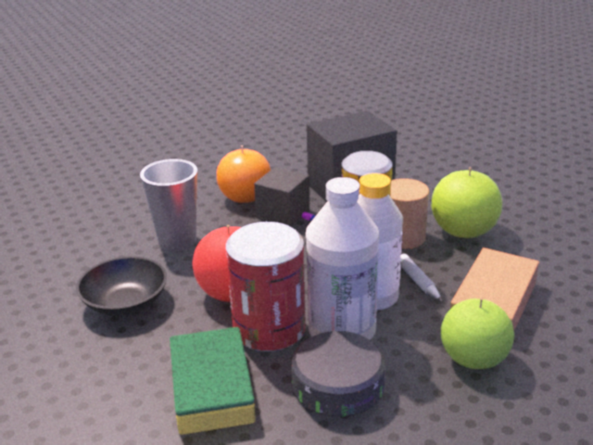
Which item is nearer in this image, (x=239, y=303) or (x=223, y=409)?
(x=223, y=409)

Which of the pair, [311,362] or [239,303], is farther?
[239,303]

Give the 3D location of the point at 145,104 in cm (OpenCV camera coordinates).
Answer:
(-26.2, -20.5, 132.5)

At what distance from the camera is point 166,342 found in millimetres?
771

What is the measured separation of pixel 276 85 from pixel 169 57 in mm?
279

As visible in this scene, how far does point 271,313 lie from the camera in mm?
726

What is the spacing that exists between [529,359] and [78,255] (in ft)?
1.730

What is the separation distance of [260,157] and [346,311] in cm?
32.7

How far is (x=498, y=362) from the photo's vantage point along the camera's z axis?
2.308 ft

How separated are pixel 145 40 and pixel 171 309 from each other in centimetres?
97.2

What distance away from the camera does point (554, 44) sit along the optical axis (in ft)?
5.069

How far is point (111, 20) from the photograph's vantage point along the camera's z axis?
5.826ft

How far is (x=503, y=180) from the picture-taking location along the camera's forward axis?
3.444ft

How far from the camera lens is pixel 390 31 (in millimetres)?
1644

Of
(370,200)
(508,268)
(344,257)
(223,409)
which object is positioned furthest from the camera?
(508,268)

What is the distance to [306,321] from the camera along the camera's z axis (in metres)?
0.795

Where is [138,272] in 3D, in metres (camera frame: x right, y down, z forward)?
(-0.178, 0.056, 0.857)

